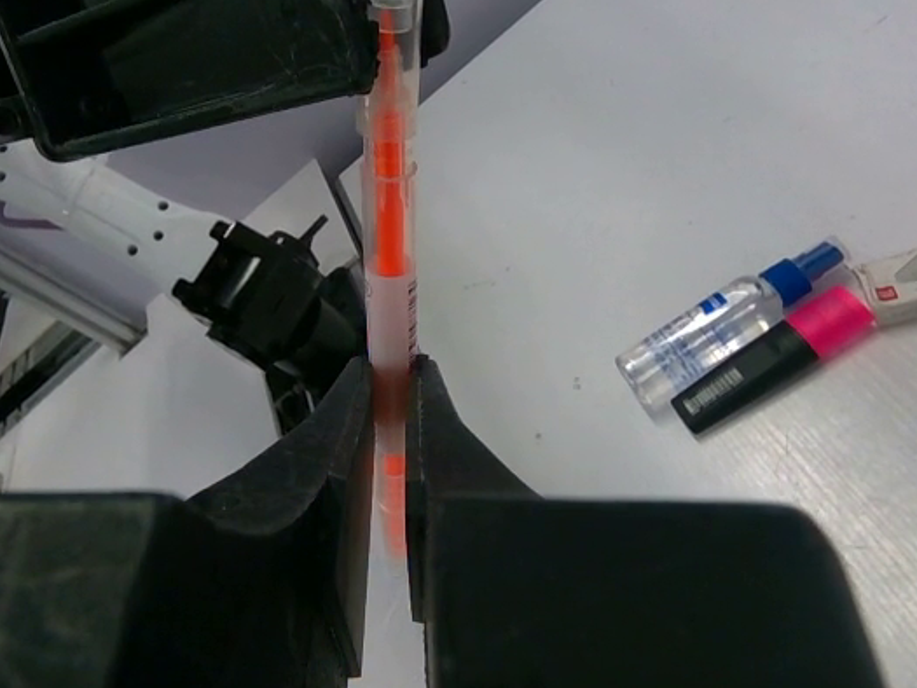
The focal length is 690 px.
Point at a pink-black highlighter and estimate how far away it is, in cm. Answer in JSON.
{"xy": [834, 320], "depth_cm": 33.9}
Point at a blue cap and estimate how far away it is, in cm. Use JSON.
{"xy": [792, 276], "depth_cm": 35.5}
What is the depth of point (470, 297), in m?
0.517
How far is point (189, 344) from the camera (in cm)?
71.8
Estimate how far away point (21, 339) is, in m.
1.024
